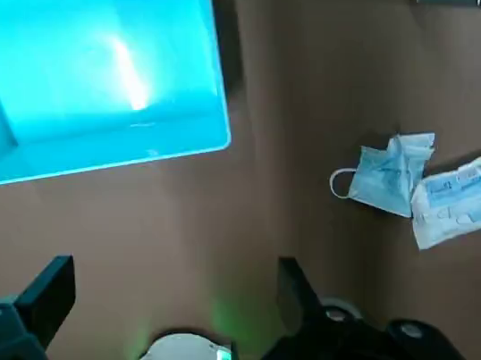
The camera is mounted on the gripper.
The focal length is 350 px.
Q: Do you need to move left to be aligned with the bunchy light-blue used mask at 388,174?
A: no
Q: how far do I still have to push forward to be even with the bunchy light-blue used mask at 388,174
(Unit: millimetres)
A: 340 mm
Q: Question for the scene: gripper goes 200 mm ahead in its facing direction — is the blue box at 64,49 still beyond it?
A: yes
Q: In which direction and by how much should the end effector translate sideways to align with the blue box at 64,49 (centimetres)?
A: left 16.5 cm
